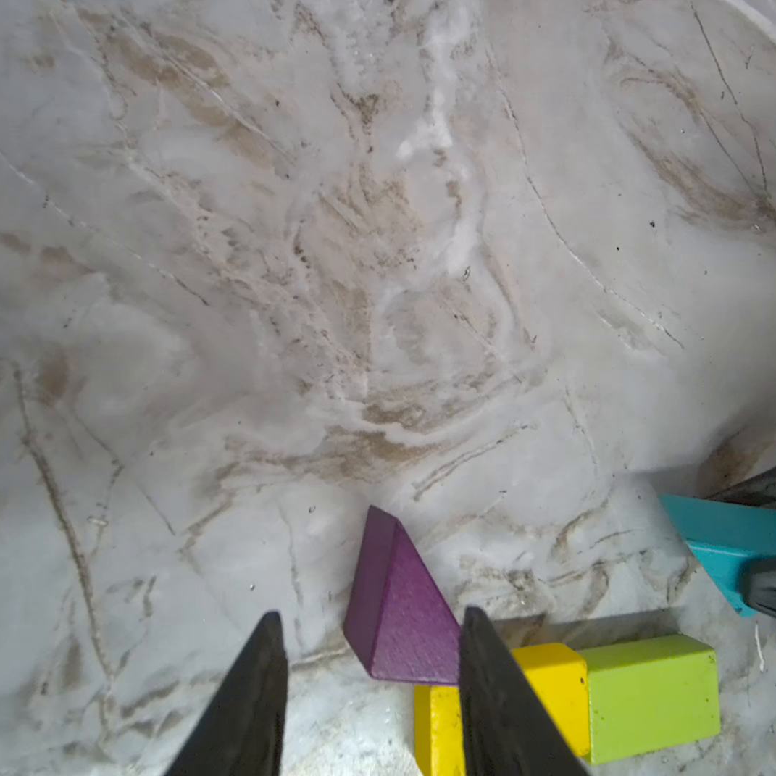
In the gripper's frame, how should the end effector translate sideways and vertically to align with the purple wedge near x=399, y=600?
Move 0.7 cm to the right and 3.4 cm down.

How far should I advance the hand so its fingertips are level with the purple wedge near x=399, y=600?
3.4 cm more.

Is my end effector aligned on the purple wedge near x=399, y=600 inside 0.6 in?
nope

